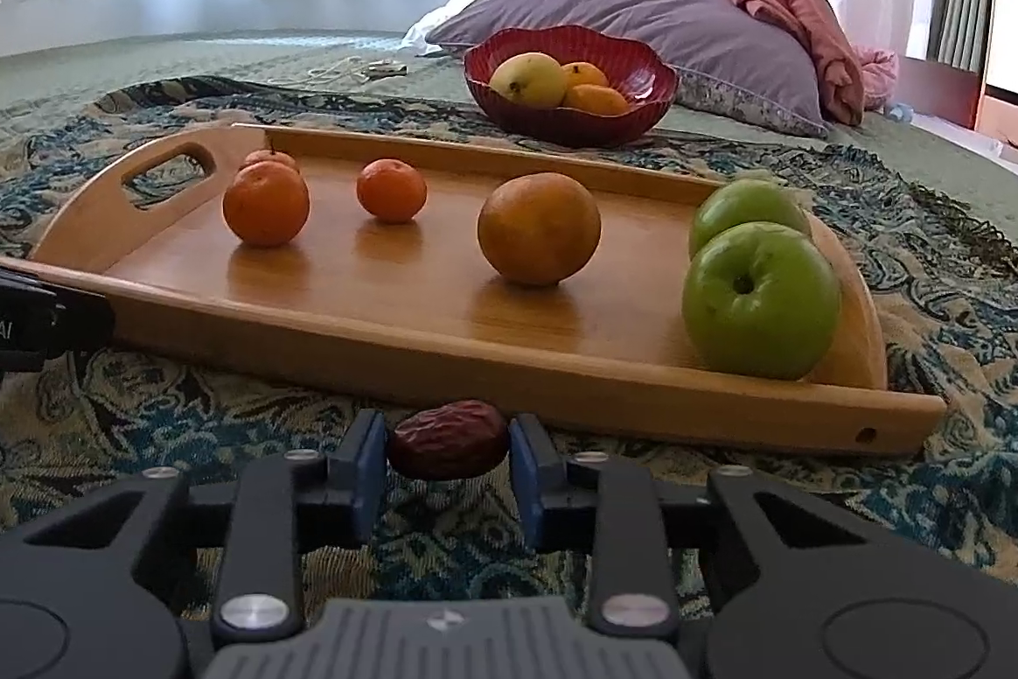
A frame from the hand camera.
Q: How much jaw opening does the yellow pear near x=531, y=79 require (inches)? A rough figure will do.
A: 3in
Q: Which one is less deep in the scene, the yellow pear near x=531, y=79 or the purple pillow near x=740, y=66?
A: The yellow pear
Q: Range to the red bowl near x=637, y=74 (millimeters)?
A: 649mm
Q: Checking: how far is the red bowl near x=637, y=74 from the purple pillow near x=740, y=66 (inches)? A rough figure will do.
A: 13in
